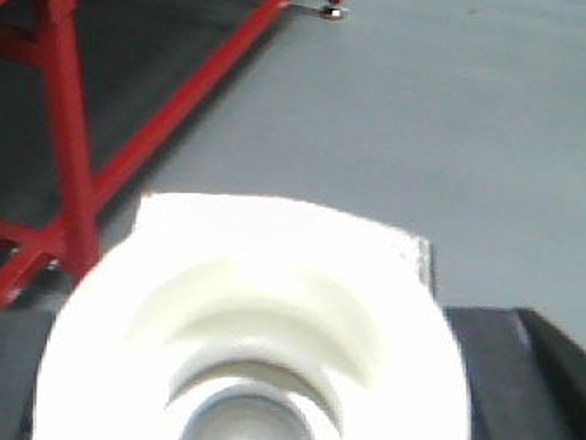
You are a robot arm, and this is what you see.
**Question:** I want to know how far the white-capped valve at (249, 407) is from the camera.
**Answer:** about 0.12 m

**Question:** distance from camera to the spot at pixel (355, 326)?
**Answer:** about 0.12 m

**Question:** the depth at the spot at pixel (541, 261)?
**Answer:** about 1.74 m

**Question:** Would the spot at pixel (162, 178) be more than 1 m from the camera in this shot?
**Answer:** yes

